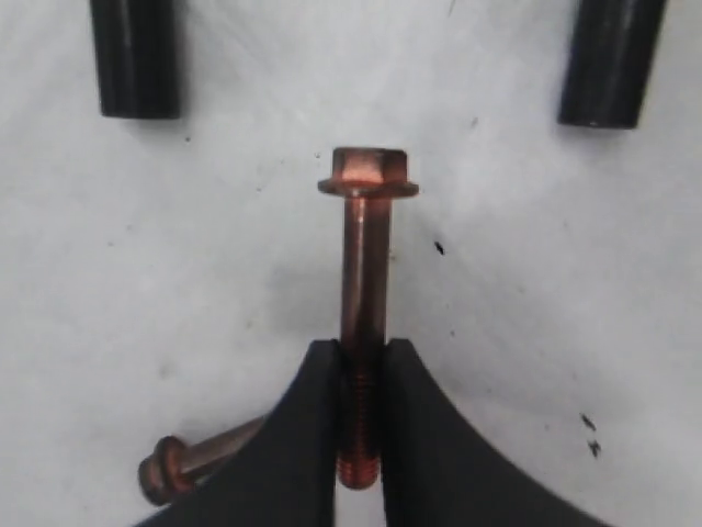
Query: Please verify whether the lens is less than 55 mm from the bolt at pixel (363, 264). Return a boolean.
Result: false
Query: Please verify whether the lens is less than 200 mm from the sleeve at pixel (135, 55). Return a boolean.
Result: true
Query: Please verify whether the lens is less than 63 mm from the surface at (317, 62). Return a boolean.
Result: false
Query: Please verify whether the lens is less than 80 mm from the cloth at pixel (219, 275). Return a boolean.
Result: false
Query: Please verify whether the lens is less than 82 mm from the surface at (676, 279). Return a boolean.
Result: false
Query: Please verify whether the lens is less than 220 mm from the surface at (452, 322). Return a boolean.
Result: true
